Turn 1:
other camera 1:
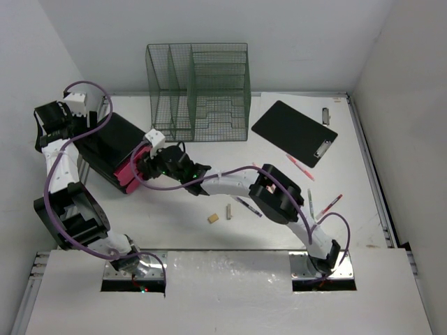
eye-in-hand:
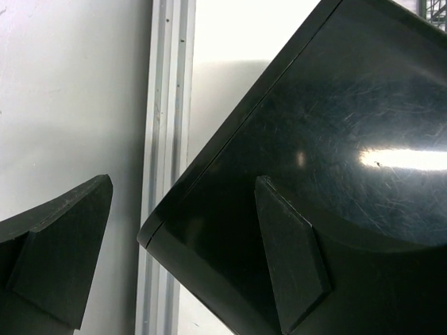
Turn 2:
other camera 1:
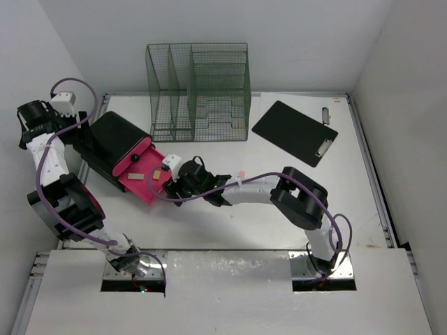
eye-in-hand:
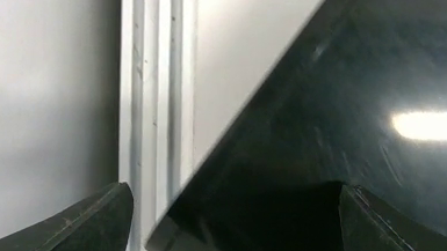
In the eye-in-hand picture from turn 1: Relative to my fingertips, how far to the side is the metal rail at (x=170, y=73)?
2.6 centimetres to the left
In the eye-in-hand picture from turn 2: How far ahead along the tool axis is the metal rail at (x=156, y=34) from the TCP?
21.9 centimetres
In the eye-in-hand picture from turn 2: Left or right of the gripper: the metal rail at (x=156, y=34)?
left
